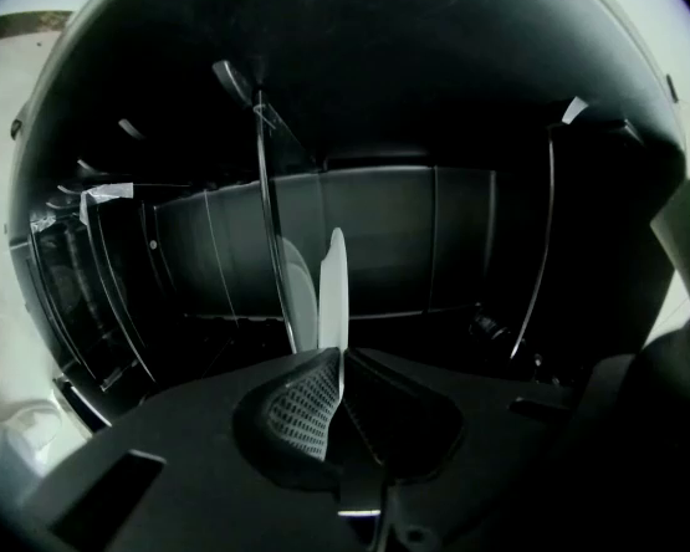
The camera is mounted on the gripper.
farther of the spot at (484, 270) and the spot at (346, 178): spot at (484, 270)
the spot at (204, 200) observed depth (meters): 0.300
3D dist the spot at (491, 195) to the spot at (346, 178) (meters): 0.276
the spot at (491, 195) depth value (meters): 0.283
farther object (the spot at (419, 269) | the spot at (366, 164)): spot at (419, 269)
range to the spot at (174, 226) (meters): 0.321
